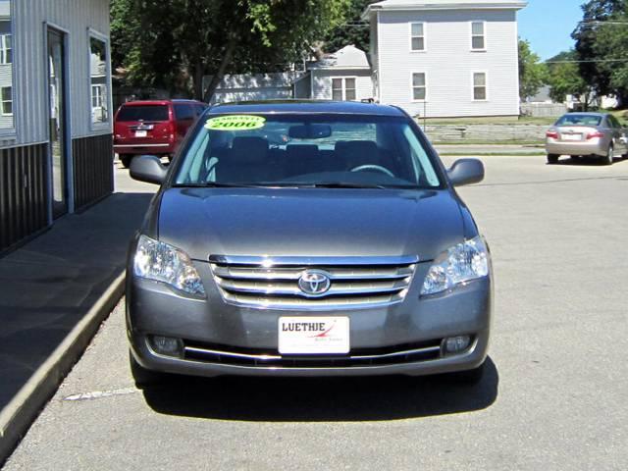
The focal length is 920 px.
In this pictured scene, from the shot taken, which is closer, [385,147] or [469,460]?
[469,460]

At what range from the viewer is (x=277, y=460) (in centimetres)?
434

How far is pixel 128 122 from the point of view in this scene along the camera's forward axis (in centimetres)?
2411

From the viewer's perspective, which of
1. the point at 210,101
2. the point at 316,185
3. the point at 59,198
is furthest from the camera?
the point at 210,101

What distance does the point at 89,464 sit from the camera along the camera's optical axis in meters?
4.34

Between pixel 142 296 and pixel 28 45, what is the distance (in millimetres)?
6679

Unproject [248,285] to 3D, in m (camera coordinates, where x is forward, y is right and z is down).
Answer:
(4.59, -0.32, 0.25)

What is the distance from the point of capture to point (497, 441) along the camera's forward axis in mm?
4586

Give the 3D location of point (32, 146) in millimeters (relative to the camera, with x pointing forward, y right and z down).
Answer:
(10484, -3195, -1009)

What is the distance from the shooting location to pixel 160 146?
23.9m

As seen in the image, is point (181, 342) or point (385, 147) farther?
point (385, 147)

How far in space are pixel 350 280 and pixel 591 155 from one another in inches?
897

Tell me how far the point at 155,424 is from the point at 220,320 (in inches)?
29.5

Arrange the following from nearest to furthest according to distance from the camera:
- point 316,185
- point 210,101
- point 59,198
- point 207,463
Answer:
point 207,463
point 316,185
point 59,198
point 210,101

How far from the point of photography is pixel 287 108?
258 inches

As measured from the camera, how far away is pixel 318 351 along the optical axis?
4.60 metres

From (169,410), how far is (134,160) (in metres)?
2.32

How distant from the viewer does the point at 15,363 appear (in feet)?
18.1

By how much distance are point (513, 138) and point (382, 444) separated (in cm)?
3701

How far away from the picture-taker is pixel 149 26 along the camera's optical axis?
48.7 meters

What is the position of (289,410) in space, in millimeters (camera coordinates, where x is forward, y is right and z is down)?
(5090, -133, 966)

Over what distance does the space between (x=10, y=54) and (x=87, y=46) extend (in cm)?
442

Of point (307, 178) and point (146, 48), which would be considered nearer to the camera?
point (307, 178)
